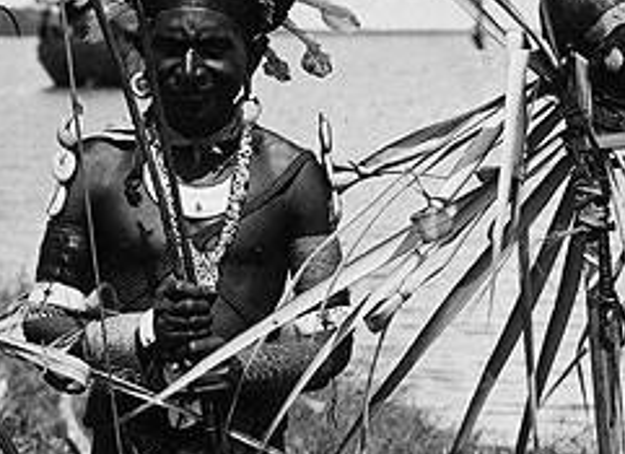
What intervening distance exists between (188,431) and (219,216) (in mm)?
399

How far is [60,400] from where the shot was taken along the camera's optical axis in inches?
301

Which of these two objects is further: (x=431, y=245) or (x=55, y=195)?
(x=55, y=195)

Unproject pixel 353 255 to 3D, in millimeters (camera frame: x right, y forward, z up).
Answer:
(62, 2719, -43)

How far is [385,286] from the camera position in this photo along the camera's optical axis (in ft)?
8.62

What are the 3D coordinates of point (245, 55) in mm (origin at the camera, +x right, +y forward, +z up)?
(-123, 3340, 310)

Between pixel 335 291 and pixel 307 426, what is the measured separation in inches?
203

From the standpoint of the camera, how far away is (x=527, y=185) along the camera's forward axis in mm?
2859

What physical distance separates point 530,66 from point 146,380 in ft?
2.93

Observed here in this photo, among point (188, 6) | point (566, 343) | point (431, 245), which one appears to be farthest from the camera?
point (566, 343)

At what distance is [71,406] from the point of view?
6.75 metres

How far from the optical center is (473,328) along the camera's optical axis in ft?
42.6

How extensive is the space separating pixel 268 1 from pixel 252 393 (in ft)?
2.33

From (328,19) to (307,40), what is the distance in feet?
0.26

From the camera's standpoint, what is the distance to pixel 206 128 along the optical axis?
3.34 m

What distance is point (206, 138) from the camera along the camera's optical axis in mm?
3364

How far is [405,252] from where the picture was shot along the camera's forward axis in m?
2.67

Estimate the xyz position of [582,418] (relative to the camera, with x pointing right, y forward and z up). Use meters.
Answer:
(1.41, 9.49, -1.00)

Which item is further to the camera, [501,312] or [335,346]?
[501,312]

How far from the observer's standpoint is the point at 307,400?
7.89 m

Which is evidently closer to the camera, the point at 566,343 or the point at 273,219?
the point at 273,219

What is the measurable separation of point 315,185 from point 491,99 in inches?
22.9

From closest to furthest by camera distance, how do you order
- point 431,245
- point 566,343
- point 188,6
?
point 431,245
point 188,6
point 566,343
